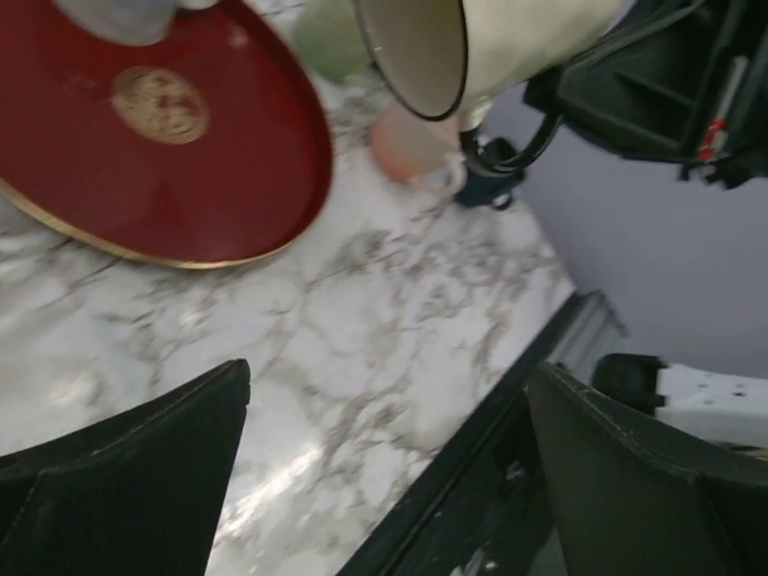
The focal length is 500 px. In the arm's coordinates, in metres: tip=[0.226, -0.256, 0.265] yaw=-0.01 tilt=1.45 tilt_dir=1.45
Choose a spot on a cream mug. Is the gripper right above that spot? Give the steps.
Cream mug: pixel (445, 56)
Spot straight below the gripper: (137, 489)
Gap right in the image ≈ 0.010 m
Gap up in the image ≈ 0.143 m
Image right, in the arm's axes = (cos(yaw), sin(yaw)) = (cos(-0.01), sin(-0.01)) = (1.000, -0.010)
Image up, in the arm's axes = (-sin(yaw), cos(yaw)) = (0.010, 1.000)
Move = gap right · image right + gap up · image up = 0.010 · (1.000, -0.010) + 0.143 · (0.010, 1.000) = (0.011, 0.143) m
New position = tip + move = (0.226, -0.256) + (0.011, 0.143) = (0.237, -0.113) m
Length of the move = √(0.011² + 0.143²) = 0.143 m
Lined up (within 0.02 m)? 0.143 ≥ 0.02, so no
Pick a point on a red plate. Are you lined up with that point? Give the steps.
Red plate: pixel (179, 151)
Spot straight below the gripper: (137, 489)
Gap right in the image ≈ -0.042 m, after correcting for the viewing angle (in raw pixels, the point is right of the landing spot)
Gap up in the image ≈ 0.252 m
Image right, in the arm's axes = (cos(yaw), sin(yaw)) = (cos(-0.01), sin(-0.01)) = (1.000, -0.010)
Image up, in the arm's axes = (-sin(yaw), cos(yaw)) = (0.010, 1.000)
Move = gap right · image right + gap up · image up = -0.042 · (1.000, -0.010) + 0.252 · (0.010, 1.000) = (-0.039, 0.252) m
New position = tip + move = (0.226, -0.256) + (-0.039, 0.252) = (0.187, -0.004) m
Length of the move = √((-0.039)² + 0.252²) = 0.255 m
Lined up (within 0.02 m)? 0.255 ≥ 0.02, so no
